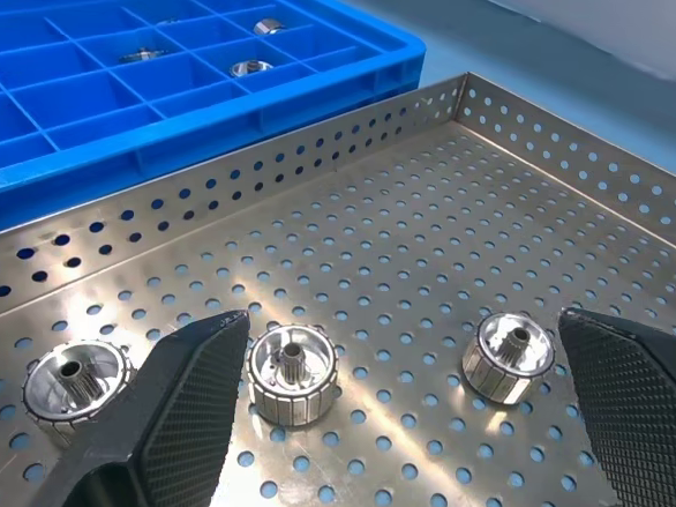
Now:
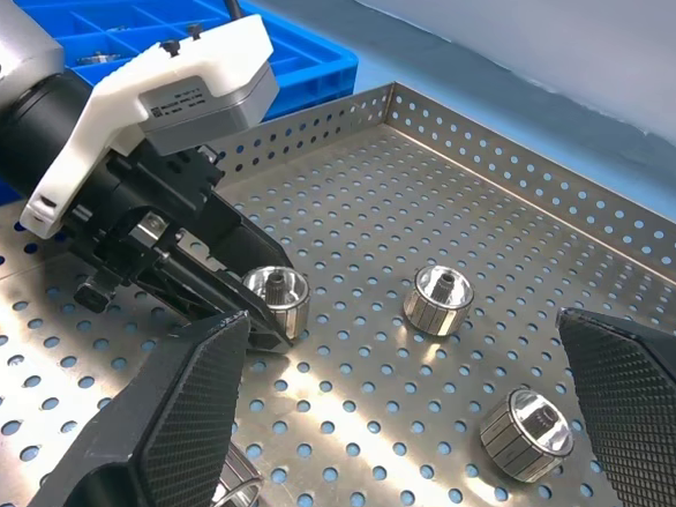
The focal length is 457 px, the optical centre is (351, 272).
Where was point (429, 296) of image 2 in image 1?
[495, 353]
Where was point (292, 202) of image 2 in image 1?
[338, 219]
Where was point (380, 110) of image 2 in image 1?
[449, 106]
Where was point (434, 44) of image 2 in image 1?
[519, 24]
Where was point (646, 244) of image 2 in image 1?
out of view
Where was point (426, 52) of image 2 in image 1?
[509, 34]
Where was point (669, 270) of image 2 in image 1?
out of view
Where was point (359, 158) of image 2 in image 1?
[421, 164]
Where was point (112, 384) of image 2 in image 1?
hidden
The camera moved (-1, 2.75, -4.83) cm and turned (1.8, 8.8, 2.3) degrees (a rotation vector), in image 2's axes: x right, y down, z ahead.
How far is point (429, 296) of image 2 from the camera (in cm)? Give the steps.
Same point in image 1: (495, 353)
Lens distortion: small
Corrected for the turn = (495, 353) rotated by (-1.8, -8.8, -2.3) degrees = (425, 360)
Shift in y = 360 - 296 = 64 px
Pixels from centre = 360 - 272 = 88 px
Depth = (focal length * move down - pixels from centre * move ahead) / shift = (457 * 2.75 - 88 * (-4.83)) / 64 = (1256.75 - (-425.04)) / 64 = 1681.79 / 64 = 26.3 cm
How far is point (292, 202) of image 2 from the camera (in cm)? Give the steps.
Same point in image 1: (338, 219)
Lens distortion: small
Corrected for the turn = (338, 219) rotated by (-1.8, -8.8, -2.3) degrees = (265, 235)
Shift in y = 235 - 202 = 33 px
Pixels from centre = 235 - 272 = -37 px
Depth = (focal length * move down - pixels from centre * move ahead) / shift = (457 * 2.75 - (-37) * (-4.83)) / 33 = (1256.75 - 178.71) / 33 = 1078.04 / 33 = 32.7 cm
